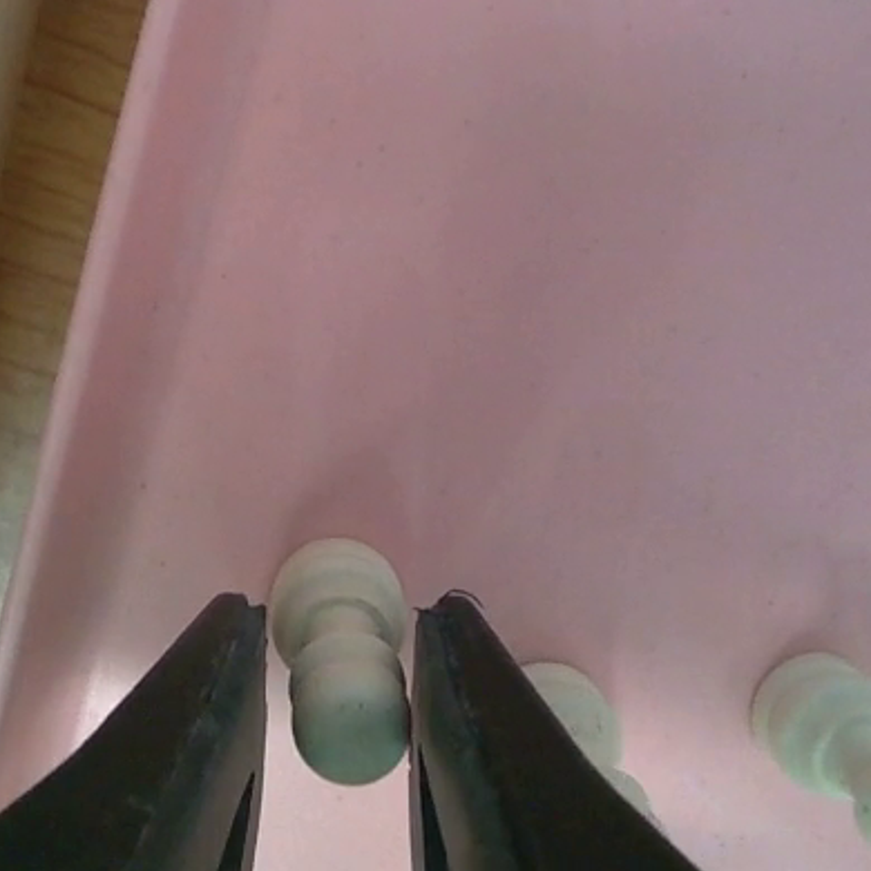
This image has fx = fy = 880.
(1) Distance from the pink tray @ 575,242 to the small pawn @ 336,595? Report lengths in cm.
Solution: ~4.7cm
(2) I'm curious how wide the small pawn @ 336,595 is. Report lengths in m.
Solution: The small pawn @ 336,595: about 0.012m.
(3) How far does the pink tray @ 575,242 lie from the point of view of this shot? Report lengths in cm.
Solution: Maybe 9.8cm.
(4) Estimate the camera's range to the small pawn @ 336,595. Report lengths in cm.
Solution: The depth is 9.5cm.
